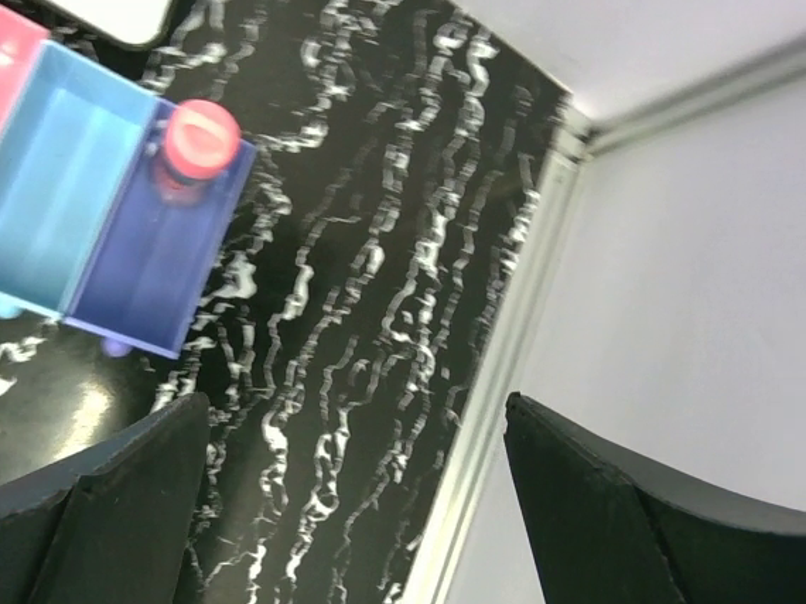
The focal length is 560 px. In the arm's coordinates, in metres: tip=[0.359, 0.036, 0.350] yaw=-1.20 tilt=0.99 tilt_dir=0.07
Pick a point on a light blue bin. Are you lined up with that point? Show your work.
Light blue bin: pixel (21, 244)
Spot straight below the gripper: (189, 381)
Error right in the image ≈ -0.122 m
Error up in the image ≈ 0.103 m
Image right, in the arm's axes = (cos(yaw), sin(yaw)) = (cos(-1.20), sin(-1.20)) = (0.362, -0.932)
Image up, in the arm's axes = (-sin(yaw), cos(yaw)) = (0.932, 0.362)
Move = error right × image right + error up × image up = -0.122 × (0.362, -0.932) + 0.103 × (0.932, 0.362) = (0.052, 0.151) m
New position = tip + move = (0.359, 0.036) + (0.052, 0.151) = (0.411, 0.187) m
Length of the move = √(0.052² + 0.151²) = 0.160 m
Lined up (within 0.02 m)? 0.160 ≥ 0.02, so no
